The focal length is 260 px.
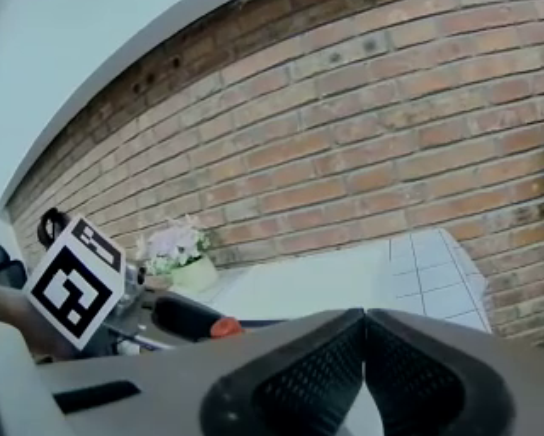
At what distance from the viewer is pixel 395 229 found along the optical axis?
1.839ft

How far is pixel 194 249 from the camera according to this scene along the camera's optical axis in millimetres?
685

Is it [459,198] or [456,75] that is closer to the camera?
[456,75]

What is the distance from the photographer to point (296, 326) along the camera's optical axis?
93mm

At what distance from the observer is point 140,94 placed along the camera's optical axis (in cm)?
80.4

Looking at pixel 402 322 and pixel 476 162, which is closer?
pixel 402 322

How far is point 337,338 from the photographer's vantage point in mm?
84

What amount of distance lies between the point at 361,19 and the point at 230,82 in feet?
1.198

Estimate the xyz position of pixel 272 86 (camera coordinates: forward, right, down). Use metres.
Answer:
(0.593, -0.012, -0.318)

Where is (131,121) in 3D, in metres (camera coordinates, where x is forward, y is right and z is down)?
(0.853, -0.493, -0.306)

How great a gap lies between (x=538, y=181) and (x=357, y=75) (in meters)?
0.495

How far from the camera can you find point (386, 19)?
426 millimetres

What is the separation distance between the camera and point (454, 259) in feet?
1.202

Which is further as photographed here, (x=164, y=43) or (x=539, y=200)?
(x=164, y=43)

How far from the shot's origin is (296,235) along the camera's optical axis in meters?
0.684

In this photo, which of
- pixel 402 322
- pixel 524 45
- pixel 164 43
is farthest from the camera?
pixel 164 43

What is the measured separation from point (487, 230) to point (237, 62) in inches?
29.92

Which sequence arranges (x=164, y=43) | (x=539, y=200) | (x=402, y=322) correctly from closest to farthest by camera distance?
(x=402, y=322) → (x=539, y=200) → (x=164, y=43)

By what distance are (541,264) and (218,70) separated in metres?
1.002

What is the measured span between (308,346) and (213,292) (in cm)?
63.8

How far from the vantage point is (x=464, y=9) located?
1.104ft

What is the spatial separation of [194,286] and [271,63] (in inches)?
23.49

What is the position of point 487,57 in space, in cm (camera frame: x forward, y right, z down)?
(34.9, 43.3, -34.5)
